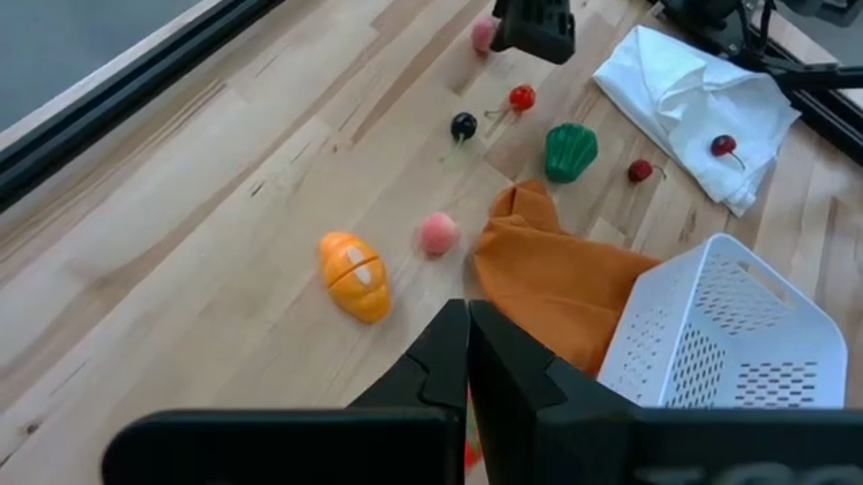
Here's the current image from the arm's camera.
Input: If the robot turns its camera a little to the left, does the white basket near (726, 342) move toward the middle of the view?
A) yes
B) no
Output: B
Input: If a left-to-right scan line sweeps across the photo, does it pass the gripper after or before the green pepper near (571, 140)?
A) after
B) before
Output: B
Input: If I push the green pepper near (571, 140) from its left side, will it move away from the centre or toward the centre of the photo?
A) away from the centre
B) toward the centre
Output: A
